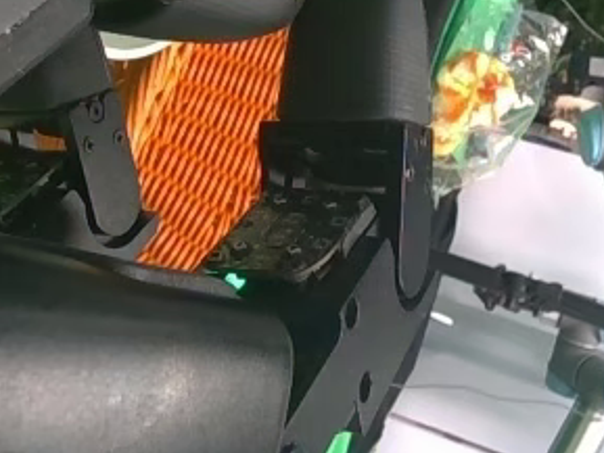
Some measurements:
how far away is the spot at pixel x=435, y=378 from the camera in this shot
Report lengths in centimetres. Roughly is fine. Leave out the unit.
183
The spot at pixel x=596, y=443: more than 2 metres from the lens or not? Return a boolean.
False
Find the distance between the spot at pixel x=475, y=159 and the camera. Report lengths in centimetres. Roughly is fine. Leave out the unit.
110
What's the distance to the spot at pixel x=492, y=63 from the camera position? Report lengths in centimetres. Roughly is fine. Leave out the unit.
105
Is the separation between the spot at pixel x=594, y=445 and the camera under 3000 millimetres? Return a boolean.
True
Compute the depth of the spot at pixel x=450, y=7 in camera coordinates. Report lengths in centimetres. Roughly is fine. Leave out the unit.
102
